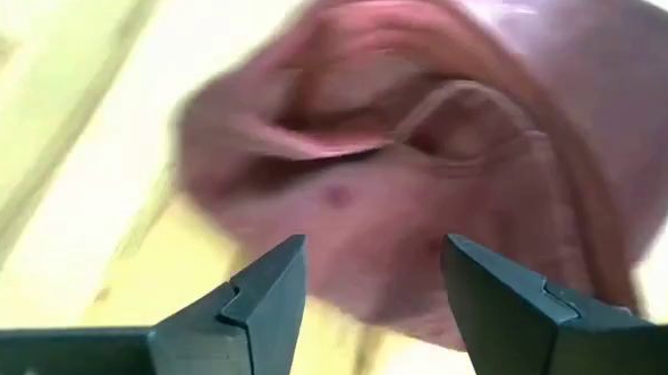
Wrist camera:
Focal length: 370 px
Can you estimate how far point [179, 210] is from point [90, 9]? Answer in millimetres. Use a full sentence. The distance of point [90, 9] from point [179, 210] is about 109 mm.
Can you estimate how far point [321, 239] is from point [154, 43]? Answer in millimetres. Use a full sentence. The distance of point [154, 43] from point [321, 239] is about 130 mm.
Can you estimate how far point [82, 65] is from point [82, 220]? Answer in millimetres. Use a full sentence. The distance of point [82, 220] from point [82, 65] is about 75 mm.
